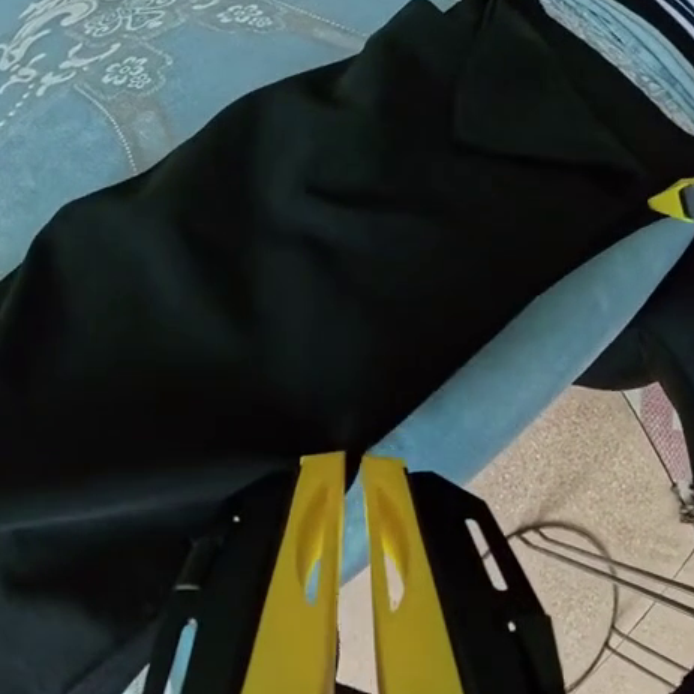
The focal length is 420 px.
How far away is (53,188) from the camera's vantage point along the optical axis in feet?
1.099

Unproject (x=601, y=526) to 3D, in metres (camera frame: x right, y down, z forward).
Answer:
(0.703, 0.443, 0.940)

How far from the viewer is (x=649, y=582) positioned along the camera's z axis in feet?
1.767

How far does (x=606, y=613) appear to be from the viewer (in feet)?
2.857

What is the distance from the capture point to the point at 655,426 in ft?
3.395

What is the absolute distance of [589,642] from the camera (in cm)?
84.6

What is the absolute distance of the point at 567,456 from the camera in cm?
96.4

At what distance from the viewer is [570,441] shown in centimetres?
97.5

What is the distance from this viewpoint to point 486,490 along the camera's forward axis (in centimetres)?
91.3

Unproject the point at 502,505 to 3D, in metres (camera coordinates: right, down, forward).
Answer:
(0.377, 0.361, 0.908)

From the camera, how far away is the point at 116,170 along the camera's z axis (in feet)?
1.124

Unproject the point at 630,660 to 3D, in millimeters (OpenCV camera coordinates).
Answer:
(881, 867, 834)
